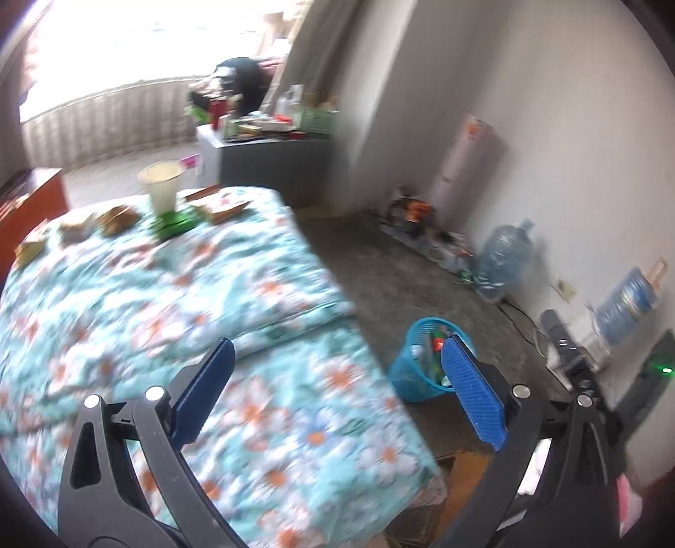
Q1. depth of the flowered blanket located at 168,321
Answer in centimeters. Answer in a sentence.
A1. The camera is separated from the flowered blanket located at 168,321 by 24.8 centimeters.

Q2. What's the z-distance of the blue basket located at 415,379 from the camera? Answer in centimeters. Answer in a sentence.
A2. The scene depth at the blue basket located at 415,379 is 65.7 centimeters.

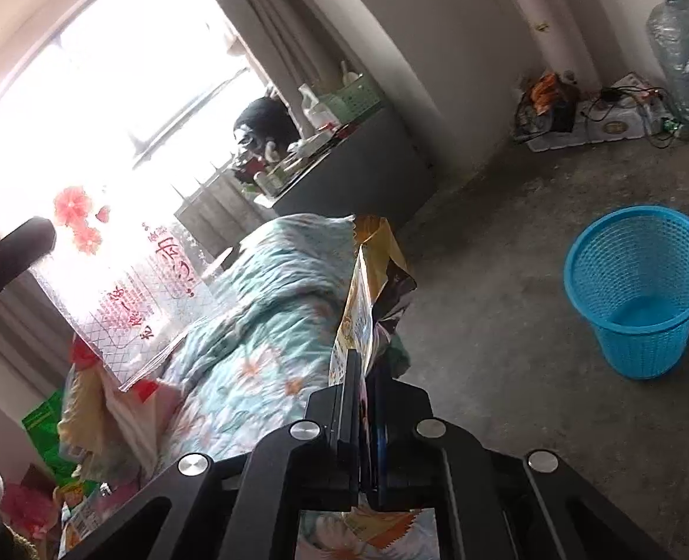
Q3. depth of the yellow snack bag located at 368,284
Answer in centimeters. Answer in a sentence.
A3. The camera is separated from the yellow snack bag located at 368,284 by 11.8 centimeters.

Q4. What's the z-distance of the spot at pixel 613,430 from the camera? Answer in centimeters. Answer in a sentence.
A4. The scene depth at the spot at pixel 613,430 is 45.1 centimeters.

